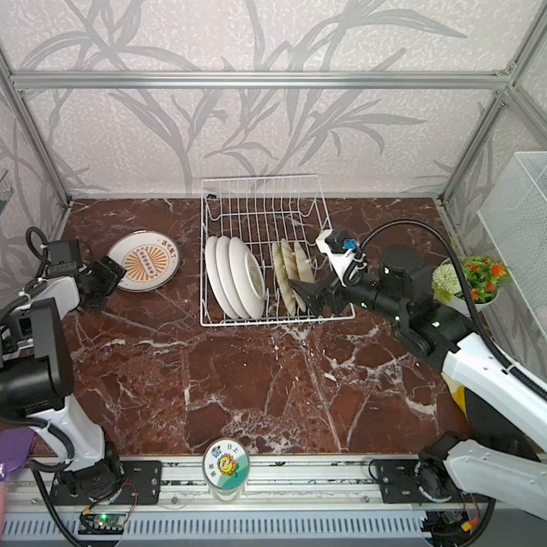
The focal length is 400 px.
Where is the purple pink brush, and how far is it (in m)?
(14, 445), 0.799 m
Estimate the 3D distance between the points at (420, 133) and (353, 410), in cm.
75.1
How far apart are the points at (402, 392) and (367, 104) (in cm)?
70.4
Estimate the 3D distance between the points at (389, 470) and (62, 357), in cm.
63.8
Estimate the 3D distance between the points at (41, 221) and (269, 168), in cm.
68.7
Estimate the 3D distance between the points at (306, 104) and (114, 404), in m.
0.846
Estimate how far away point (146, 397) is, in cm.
85.8
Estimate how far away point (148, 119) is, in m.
1.069
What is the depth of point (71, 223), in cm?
117.2
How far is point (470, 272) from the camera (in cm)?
87.4
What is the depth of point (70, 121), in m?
1.069
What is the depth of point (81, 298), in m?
0.731
